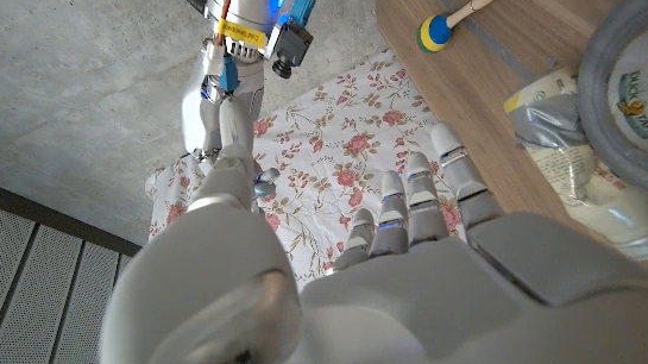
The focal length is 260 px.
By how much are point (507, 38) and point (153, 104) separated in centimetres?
99.5

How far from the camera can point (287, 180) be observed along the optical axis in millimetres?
740

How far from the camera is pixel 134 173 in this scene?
1.101 m

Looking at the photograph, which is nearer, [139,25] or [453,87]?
[453,87]

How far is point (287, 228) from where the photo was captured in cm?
65.9

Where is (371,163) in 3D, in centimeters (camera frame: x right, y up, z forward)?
(12.2, 4.3, 68.9)

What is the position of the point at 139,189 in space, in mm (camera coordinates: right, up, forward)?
(-837, -34, 1172)

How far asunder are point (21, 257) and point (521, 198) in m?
1.599

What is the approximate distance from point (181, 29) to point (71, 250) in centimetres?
106.7

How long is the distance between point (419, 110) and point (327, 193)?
33.1cm

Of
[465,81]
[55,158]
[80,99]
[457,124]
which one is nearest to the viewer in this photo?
[465,81]

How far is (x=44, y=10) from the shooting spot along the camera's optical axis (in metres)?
0.655

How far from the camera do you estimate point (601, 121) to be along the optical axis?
0.754 ft

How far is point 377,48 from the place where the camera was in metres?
0.962

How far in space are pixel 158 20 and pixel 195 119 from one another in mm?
694

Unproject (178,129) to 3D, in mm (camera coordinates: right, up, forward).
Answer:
(-559, 185, 1003)

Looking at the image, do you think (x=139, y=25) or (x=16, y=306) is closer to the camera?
(x=139, y=25)

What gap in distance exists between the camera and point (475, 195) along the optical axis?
0.329 feet

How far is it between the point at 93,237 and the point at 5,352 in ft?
1.607

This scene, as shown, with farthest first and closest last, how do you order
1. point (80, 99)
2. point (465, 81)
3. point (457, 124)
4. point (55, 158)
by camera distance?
1. point (55, 158)
2. point (80, 99)
3. point (457, 124)
4. point (465, 81)

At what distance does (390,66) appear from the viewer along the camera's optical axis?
862 millimetres

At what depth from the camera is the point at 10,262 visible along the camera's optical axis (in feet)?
3.078

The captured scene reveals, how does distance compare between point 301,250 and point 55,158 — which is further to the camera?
point 55,158
